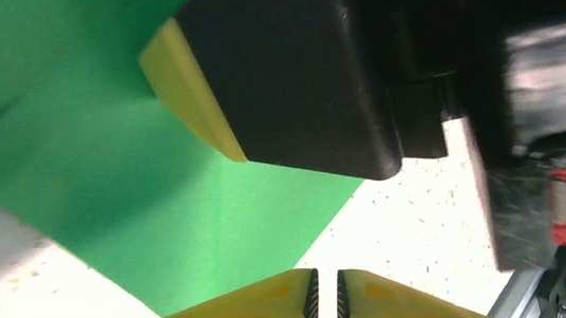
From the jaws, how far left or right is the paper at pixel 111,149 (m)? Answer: Left by 0.059 meters.
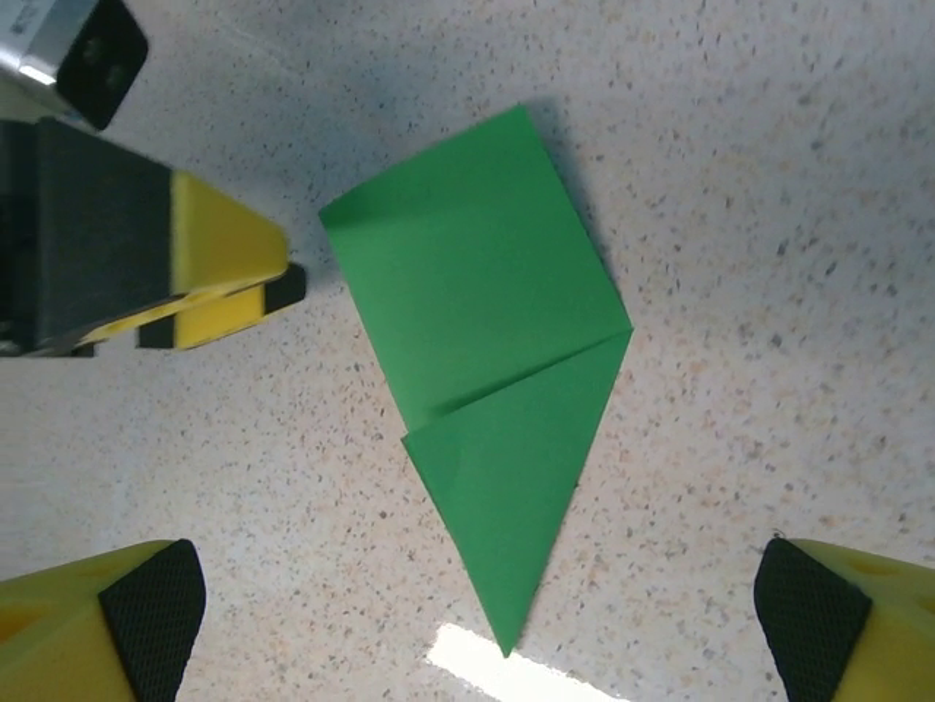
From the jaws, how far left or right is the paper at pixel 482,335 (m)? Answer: Right by 0.003 meters.
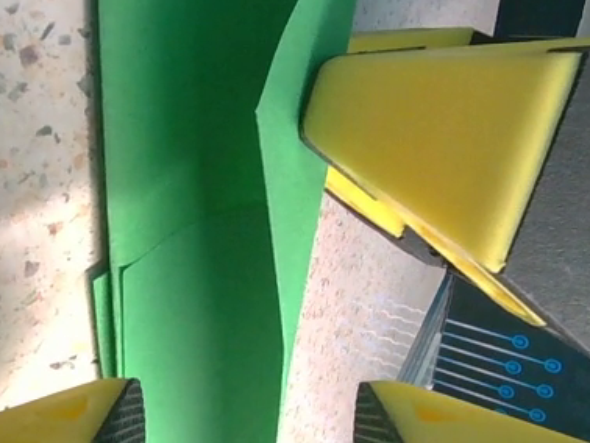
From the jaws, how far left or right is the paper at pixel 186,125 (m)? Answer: Left by 0.012 meters.
